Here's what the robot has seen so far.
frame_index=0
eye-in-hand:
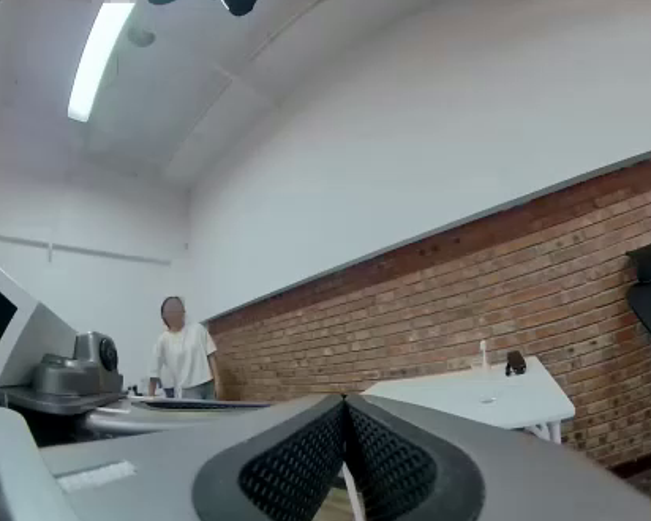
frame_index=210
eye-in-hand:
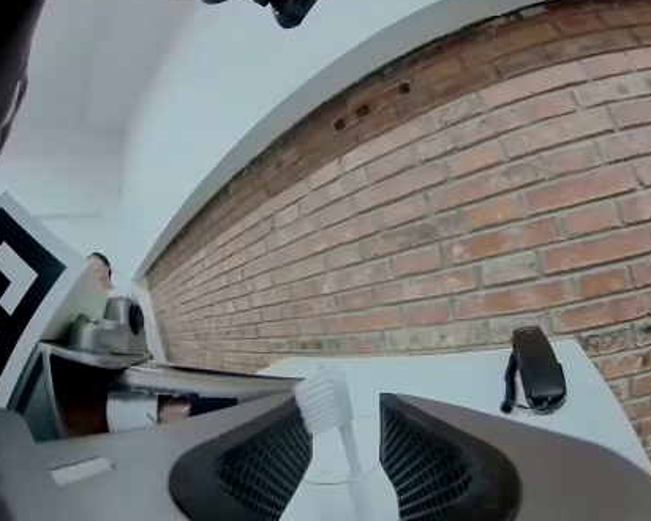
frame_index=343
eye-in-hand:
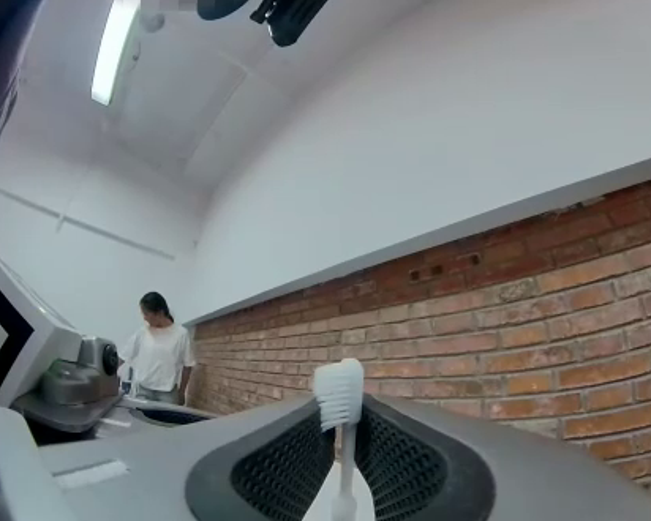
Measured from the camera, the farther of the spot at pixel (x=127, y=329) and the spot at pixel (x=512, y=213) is the spot at pixel (x=127, y=329).
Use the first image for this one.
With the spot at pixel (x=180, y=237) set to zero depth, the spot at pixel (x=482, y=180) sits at -5.8 feet.
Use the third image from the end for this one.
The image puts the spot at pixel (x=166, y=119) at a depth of 6.4 feet.
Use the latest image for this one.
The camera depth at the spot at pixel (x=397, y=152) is 2.5 feet.
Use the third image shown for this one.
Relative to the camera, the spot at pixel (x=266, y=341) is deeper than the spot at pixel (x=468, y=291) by 2.0 feet.
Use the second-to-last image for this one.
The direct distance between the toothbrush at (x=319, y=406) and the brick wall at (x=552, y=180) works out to 1.7 feet.
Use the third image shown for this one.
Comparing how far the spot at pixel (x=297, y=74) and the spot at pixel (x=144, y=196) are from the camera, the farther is the spot at pixel (x=144, y=196).
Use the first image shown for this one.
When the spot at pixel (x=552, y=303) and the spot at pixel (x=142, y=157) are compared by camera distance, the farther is the spot at pixel (x=142, y=157).
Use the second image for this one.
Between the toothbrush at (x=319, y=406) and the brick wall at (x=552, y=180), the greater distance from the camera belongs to the brick wall.
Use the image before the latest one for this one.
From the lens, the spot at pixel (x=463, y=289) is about 1.4 feet away.
